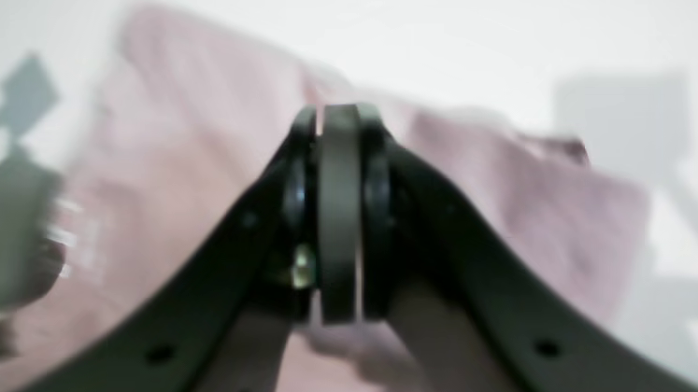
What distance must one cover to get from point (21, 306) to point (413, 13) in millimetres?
225

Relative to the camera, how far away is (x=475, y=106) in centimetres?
19.8

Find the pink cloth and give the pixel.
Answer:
(196, 193)

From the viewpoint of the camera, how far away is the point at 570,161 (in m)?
0.18

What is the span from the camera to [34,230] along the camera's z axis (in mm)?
251

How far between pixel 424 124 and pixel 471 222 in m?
0.12

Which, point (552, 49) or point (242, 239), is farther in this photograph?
point (552, 49)

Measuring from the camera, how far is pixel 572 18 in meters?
0.19

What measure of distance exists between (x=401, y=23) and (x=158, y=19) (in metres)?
0.13

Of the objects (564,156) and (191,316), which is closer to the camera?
(191,316)

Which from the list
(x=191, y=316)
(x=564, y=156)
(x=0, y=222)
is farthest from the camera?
(x=0, y=222)

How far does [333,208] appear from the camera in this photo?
0.09 m

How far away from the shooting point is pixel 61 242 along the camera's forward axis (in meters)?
0.24

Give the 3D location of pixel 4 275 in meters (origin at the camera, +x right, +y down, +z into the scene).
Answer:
(-0.167, 0.038, 0.251)

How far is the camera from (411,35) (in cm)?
21.2

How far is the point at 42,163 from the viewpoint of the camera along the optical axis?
0.847 ft

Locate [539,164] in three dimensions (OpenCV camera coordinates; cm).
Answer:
(7.0, -1.2, 18.8)

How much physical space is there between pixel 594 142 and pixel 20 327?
0.26 meters
